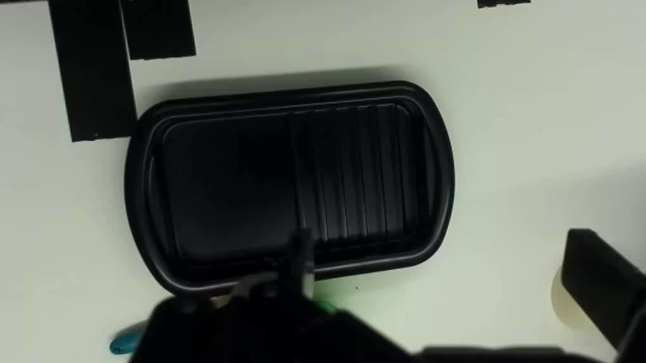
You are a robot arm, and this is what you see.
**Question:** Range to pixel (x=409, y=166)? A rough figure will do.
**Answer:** 40 centimetres.

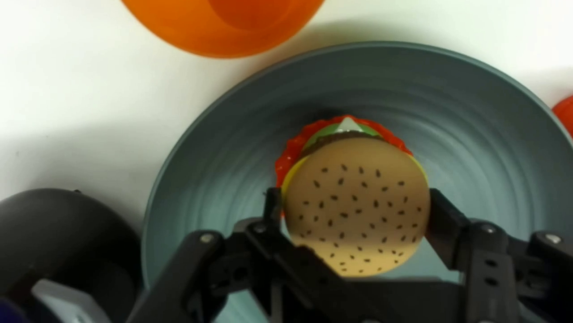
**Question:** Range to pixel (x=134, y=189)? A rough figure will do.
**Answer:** 21 centimetres.

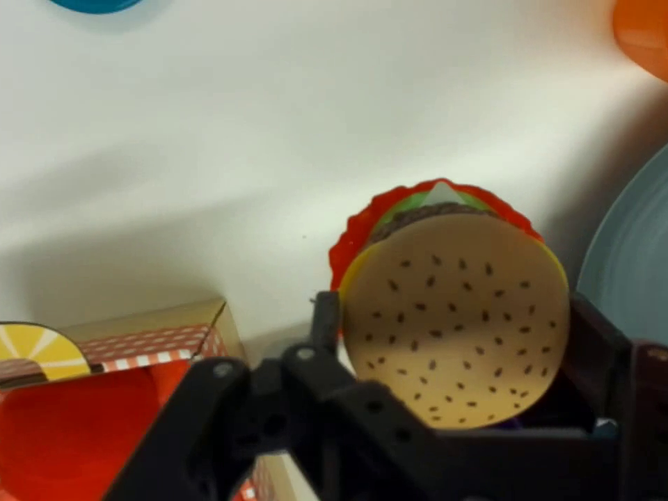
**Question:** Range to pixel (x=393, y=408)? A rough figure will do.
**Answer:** 9 centimetres.

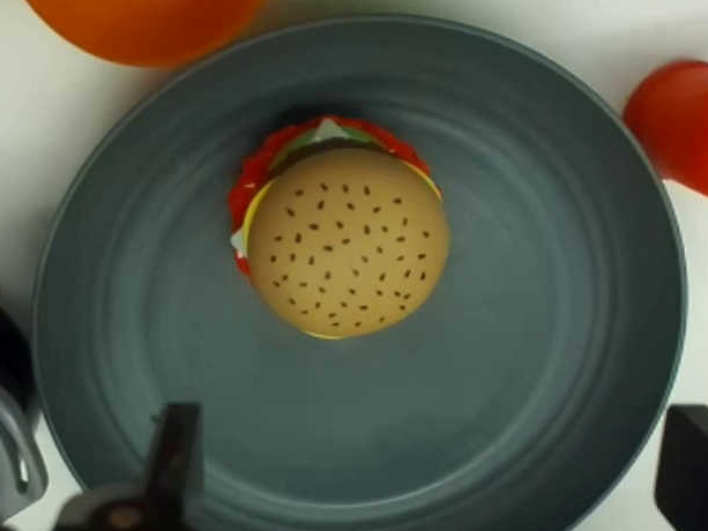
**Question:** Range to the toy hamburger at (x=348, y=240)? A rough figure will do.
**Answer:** 27 centimetres.

